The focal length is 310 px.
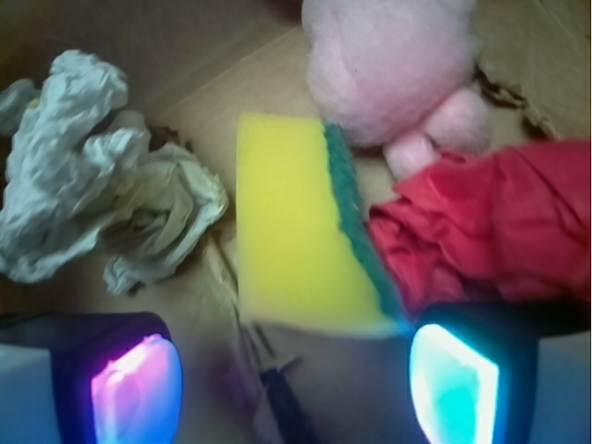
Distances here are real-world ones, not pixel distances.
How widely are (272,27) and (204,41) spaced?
2.8 centimetres

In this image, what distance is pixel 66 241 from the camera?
0.209ft

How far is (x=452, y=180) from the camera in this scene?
0.071 metres

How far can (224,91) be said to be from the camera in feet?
0.387

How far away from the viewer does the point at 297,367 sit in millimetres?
93

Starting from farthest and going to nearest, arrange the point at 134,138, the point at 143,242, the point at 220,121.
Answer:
the point at 220,121 > the point at 143,242 > the point at 134,138

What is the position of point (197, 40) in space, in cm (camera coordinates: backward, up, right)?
(-11.9, 7.5, -3.4)

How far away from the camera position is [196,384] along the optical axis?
0.097m

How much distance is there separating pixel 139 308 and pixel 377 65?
0.107 metres

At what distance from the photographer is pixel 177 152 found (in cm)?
8.6

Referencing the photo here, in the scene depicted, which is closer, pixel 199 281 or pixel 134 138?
pixel 134 138

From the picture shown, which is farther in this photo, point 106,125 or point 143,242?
point 143,242

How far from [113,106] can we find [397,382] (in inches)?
4.06

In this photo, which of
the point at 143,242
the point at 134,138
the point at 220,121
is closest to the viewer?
the point at 134,138

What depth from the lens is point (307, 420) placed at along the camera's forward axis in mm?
90

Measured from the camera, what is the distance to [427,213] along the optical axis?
7.2cm

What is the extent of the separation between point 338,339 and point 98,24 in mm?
138

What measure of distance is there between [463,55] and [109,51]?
0.120 meters

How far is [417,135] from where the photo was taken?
8.4 cm

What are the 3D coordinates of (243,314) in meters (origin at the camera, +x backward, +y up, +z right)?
(-0.094, -0.027, -0.012)

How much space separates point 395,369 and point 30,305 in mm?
140

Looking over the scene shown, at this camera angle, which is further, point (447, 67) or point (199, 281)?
point (199, 281)

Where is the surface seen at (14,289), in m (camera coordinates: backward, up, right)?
(-0.119, -0.026, -0.113)
